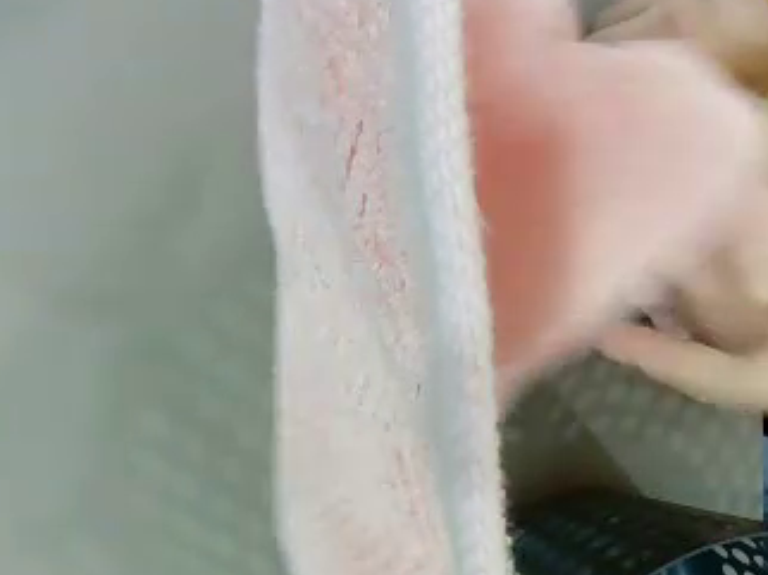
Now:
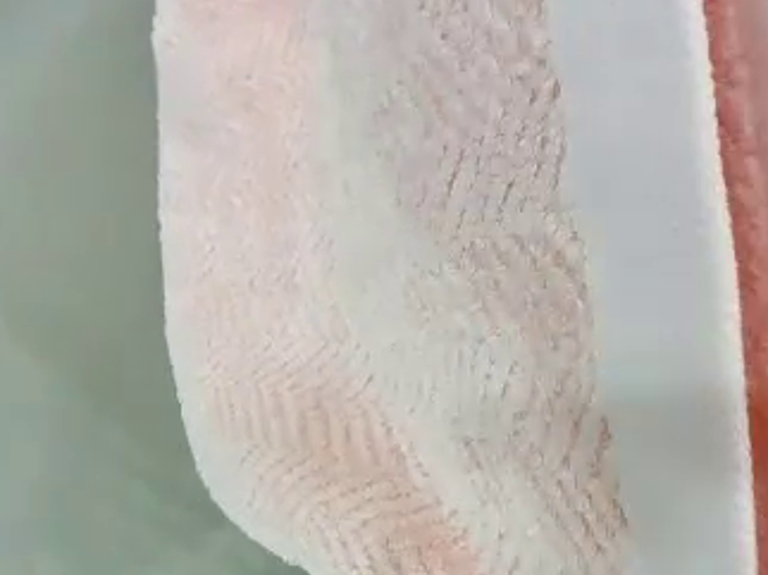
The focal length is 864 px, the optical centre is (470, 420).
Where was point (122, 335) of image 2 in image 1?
[161, 321]
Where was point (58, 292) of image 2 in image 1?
[95, 276]
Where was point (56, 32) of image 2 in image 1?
[94, 9]
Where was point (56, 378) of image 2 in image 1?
[91, 365]
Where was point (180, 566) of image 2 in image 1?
[216, 559]
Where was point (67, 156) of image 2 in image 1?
[106, 137]
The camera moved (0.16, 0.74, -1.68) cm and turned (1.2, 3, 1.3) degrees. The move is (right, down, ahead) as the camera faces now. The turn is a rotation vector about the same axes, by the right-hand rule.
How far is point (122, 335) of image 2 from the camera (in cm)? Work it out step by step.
Match in image 1: (161, 321)
Lens distortion: too large to triangulate
Depth ≈ 46.7 cm
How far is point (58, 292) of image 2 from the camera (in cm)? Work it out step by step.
Match in image 1: (95, 276)
Lens distortion: too large to triangulate
Depth ≈ 45.0 cm
